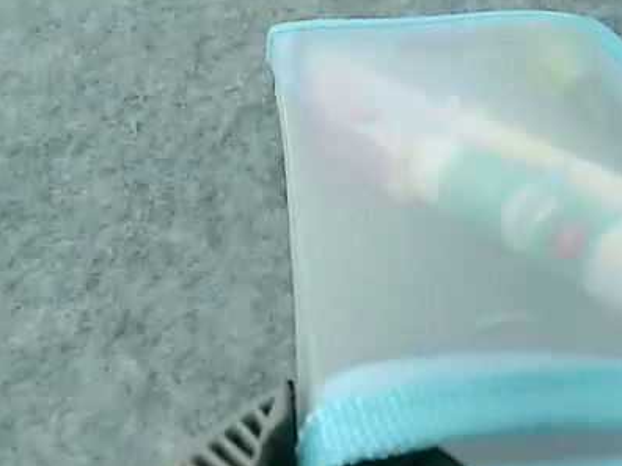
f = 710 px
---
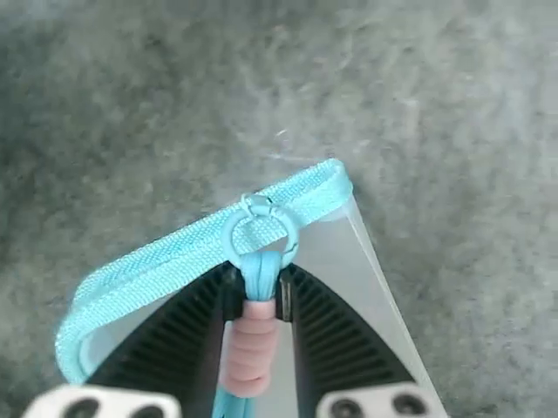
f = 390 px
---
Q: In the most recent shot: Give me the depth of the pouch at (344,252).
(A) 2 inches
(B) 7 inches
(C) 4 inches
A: B
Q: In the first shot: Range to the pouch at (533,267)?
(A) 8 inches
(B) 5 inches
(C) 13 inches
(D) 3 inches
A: A
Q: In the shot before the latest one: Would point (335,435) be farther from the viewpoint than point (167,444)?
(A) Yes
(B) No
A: B
